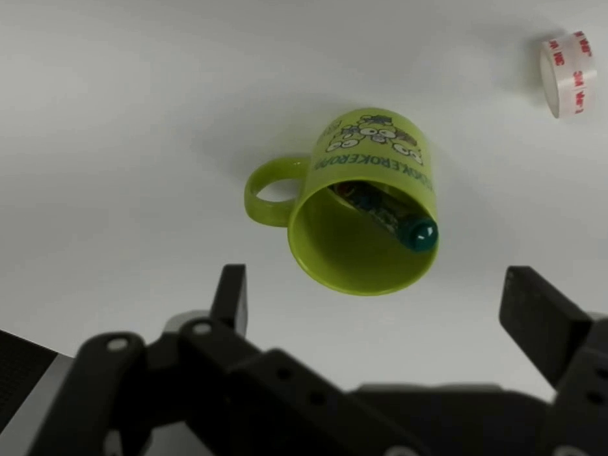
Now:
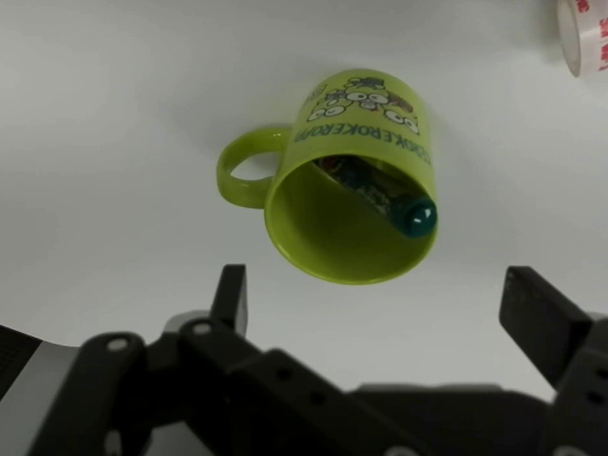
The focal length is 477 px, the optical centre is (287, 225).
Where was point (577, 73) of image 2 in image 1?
[557, 115]
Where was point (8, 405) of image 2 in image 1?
[26, 413]
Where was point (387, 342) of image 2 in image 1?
[392, 352]
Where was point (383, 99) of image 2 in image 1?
[391, 134]
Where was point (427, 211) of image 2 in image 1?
[429, 229]
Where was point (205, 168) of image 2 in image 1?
[231, 190]
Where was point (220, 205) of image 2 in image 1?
[244, 222]
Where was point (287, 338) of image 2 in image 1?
[299, 347]
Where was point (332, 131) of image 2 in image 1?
[348, 160]
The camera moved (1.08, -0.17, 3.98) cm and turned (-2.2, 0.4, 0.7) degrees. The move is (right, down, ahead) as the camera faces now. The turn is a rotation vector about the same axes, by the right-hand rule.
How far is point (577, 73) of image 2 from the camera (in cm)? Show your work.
Same point in image 1: (557, 115)
Lens distortion: small
With the camera's turn undone = (557, 115) rotated by (2.2, -0.4, -0.7) degrees = (554, 93)
Disparity in x = 554 − 577 = -23 px
Pixels from centre = 554 − 287 = 267 px
Depth = (focal length × move right − pixels from centre × move ahead) / disparity = (477 × 1.08 − 267 × 3.98) / (-23) = (515.16 − 1062.66) / (-23) = -547.5 / (-23) = 23.8 cm
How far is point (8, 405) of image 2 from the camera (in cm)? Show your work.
Same point in image 1: (26, 413)
Lens distortion: small
With the camera's turn undone = (26, 413) rotated by (2.2, -0.4, -0.7) degrees = (28, 396)
Disparity in x = 28 − 8 = 20 px
Pixels from centre = 28 − 287 = -259 px
Depth = (focal length × move right − pixels from centre × move ahead) / disparity = (477 × 1.08 − (-259) × 3.98) / 20 = (515.16 − (-1030.82)) / 20 = 1545.98 / 20 = 77.3 cm
